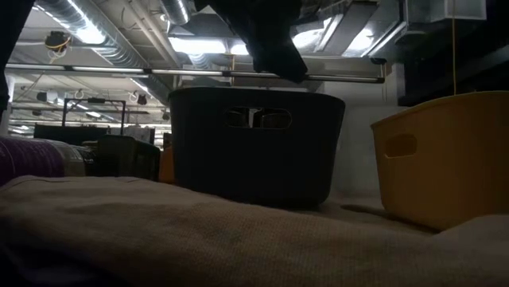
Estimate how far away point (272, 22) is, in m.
0.362
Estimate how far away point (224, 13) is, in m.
0.411
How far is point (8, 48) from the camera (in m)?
0.400
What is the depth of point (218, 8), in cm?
41.3
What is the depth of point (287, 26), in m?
0.373
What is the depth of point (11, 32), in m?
0.397
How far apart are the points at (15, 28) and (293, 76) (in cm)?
44.0
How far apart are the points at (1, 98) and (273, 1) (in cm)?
43.4
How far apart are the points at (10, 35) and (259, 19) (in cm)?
38.7
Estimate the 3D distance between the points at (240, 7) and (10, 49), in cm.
36.4
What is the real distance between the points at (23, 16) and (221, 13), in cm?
31.1
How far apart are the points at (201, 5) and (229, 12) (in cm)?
6.1
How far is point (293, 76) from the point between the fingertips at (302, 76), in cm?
2.3
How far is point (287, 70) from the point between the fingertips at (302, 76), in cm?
3.4
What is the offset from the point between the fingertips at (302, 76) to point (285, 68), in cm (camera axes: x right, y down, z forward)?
-2.5, -1.8, 2.4
